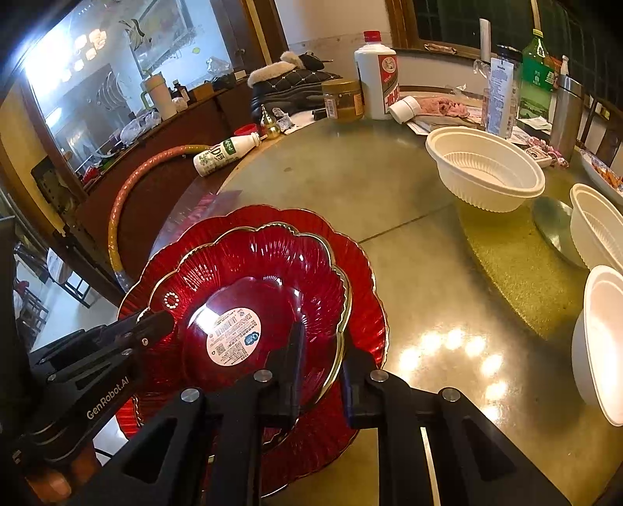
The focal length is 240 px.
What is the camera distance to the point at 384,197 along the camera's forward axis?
27.8cm

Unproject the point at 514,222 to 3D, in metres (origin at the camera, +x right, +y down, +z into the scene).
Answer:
(0.214, -0.050, 0.194)

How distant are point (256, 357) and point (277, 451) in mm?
62

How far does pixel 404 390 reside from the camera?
6.9 centimetres

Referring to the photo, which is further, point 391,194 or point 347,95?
point 347,95

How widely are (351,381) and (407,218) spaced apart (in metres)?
0.217

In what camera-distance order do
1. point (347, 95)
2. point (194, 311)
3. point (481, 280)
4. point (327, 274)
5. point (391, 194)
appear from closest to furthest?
point (327, 274) < point (194, 311) < point (481, 280) < point (391, 194) < point (347, 95)

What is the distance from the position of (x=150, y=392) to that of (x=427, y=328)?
21.8 cm

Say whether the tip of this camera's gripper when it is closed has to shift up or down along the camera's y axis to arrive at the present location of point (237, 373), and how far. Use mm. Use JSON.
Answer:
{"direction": "down", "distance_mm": 30}

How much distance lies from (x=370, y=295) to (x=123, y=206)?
108.3 cm

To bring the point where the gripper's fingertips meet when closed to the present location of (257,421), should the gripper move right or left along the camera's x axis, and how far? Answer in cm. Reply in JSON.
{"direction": "left", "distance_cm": 1.9}

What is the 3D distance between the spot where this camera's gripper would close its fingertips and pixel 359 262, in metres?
0.046

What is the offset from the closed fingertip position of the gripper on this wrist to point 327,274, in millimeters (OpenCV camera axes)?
(4, -33, 3)

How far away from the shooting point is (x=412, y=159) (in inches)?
12.15

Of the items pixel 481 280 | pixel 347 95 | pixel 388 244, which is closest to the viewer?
pixel 481 280

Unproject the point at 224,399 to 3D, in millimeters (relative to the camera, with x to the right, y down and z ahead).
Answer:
(-32, 45, 69)

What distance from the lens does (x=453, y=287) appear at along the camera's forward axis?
0.194 meters

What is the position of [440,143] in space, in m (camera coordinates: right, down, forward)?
(0.143, -0.147, 0.228)

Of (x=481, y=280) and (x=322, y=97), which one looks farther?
(x=322, y=97)

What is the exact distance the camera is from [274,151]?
0.373 m

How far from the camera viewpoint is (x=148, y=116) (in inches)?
29.58

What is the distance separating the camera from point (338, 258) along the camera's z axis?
139 millimetres

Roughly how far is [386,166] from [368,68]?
199mm

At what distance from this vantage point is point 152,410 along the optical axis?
0.110 meters

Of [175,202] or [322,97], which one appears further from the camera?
[175,202]

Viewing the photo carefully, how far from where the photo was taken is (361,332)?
0.115m

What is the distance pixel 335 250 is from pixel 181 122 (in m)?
1.194
